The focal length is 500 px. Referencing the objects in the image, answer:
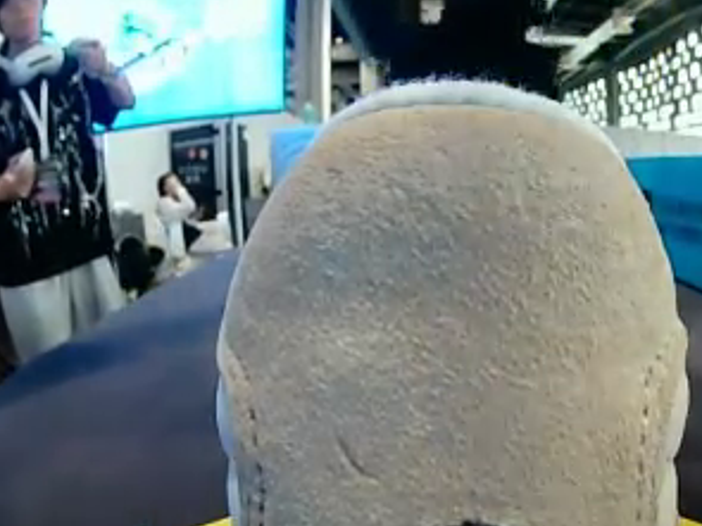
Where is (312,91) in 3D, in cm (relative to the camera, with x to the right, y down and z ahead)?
(-52.8, -208.5, 588.4)

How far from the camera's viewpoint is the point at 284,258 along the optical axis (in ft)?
0.229

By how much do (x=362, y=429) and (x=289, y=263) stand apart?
0.97 inches

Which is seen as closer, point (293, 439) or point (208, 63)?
point (293, 439)

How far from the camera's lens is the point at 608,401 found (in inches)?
2.20

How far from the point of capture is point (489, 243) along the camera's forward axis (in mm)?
62

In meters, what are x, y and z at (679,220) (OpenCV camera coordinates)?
(0.343, -0.056, 0.449)

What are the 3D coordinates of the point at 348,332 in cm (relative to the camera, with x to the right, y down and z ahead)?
(0.0, 0.9, 6.5)

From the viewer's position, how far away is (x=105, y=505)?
17.5cm

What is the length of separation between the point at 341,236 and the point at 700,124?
7.410 m

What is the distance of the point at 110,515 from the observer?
16.8cm

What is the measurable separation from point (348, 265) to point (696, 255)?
0.492 meters

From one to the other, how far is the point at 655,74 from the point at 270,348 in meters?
8.026

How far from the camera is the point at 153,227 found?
414.6 centimetres

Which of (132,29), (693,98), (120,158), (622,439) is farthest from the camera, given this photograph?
(693,98)

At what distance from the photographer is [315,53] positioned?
592.0 centimetres

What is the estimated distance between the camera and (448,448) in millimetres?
57

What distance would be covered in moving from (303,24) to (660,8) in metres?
5.045

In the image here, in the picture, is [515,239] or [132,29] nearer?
[515,239]

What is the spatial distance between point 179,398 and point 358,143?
257 mm

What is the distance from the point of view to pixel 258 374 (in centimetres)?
7.0

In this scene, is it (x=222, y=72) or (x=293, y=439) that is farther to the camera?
(x=222, y=72)

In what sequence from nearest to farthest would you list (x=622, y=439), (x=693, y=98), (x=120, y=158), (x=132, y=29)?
(x=622, y=439) → (x=132, y=29) → (x=120, y=158) → (x=693, y=98)
